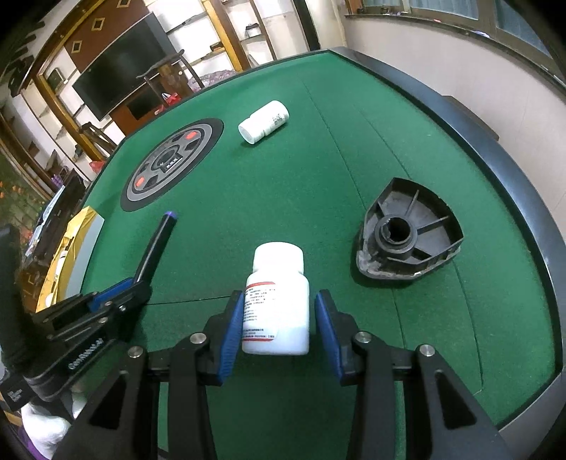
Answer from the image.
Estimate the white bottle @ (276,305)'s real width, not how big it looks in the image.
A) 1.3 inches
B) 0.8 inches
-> A
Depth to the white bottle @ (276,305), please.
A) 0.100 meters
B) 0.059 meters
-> A
